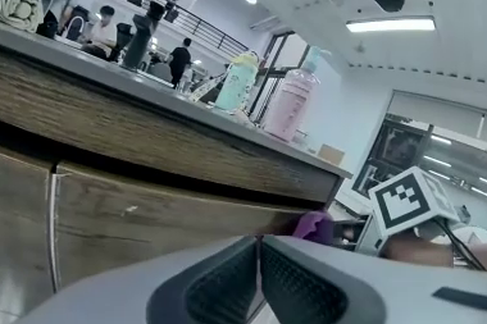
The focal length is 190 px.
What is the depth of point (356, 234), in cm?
22.1
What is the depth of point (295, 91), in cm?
33.7
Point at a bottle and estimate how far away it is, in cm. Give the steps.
Pixel: (287, 110)
Opposite edges: (280, 84), (309, 98)
Span in the image = sqrt((309 - 280)^2 + (98 - 84)^2) = 32 px
Real span: about 5.9 cm
Depth = focal length * real span / span in the image = 190 * 5.9 / 32 = 35.0 cm
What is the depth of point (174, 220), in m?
0.190
